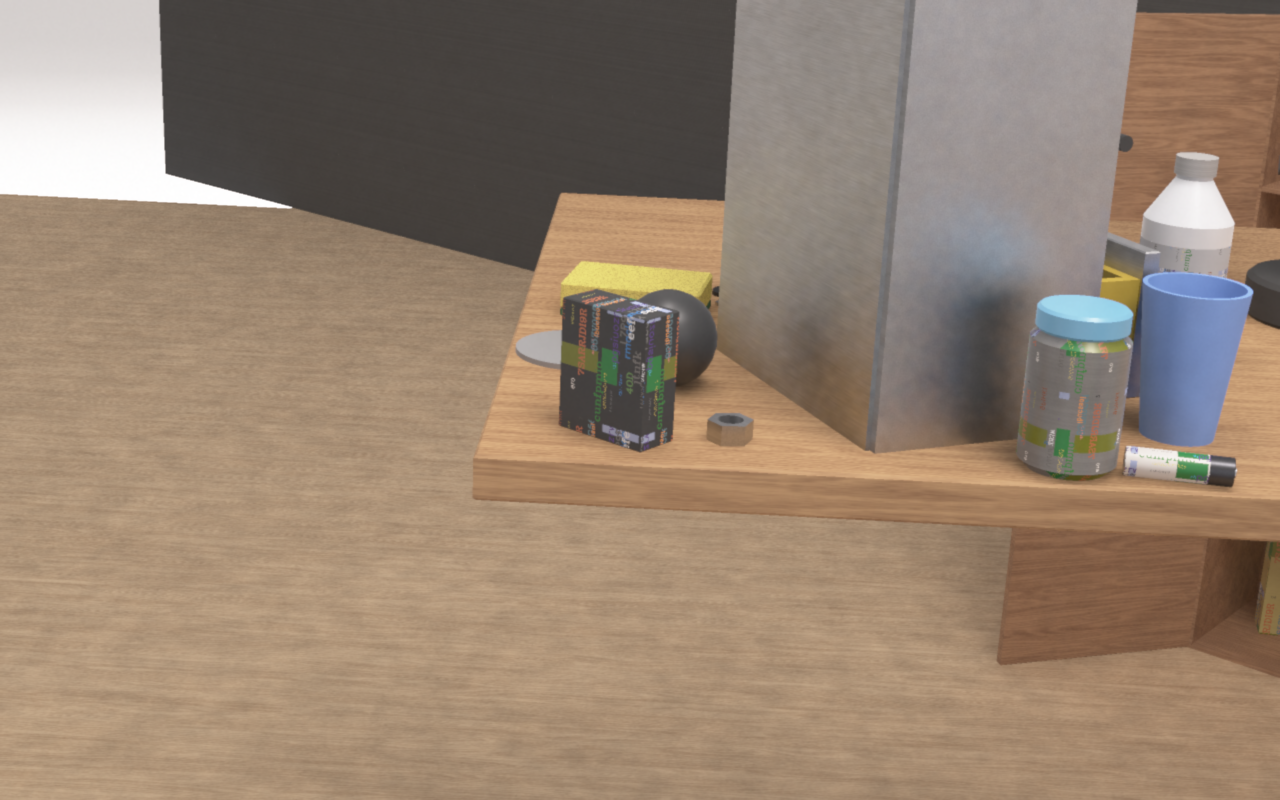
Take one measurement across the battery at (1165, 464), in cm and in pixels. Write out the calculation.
Physical size ≈ 6.7 cm
Edges: (1123, 460), (1236, 472)
Apparent size = √((1236 - 1123)² + (472 - 460)²) = 114 px
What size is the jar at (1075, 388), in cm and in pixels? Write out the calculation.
Physical size ≈ 11.1 cm
Edges: (1065, 479), (1086, 296)
Apparent size = √((1086 - 1065)² + (479 - 296)²) = 184 px
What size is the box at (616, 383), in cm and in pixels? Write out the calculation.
Physical size ≈ 9.1 cm
Edges: (613, 443), (621, 296)
Apparent size = √((621 - 613)² + (443 - 296)²) = 147 px
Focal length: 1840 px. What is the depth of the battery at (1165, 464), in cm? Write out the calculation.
Depth = focal length × physical size / apparent size = 1840 × 6.7 / 114 = 108.1 cm
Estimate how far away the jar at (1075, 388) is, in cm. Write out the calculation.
Depth = focal length × physical size / apparent size = 1840 × 11.1 / 184 = 111.0 cm
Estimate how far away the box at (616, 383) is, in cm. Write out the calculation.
Depth = focal length × physical size / apparent size = 1840 × 9.1 / 147 = 113.9 cm
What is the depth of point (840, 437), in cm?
117.4
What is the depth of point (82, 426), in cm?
385.4
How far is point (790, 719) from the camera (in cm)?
276.9
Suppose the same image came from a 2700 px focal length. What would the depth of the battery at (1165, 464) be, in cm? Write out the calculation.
Depth = focal length × physical size / apparent size = 2700 × 6.7 / 114 = 158.7 cm
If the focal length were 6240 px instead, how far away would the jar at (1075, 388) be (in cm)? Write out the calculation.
Depth = focal length × physical size / apparent size = 6240 × 11.1 / 184 = 376.4 cm
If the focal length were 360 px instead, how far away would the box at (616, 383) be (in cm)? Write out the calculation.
Depth = focal length × physical size / apparent size = 360 × 9.1 / 147 = 22.3 cm
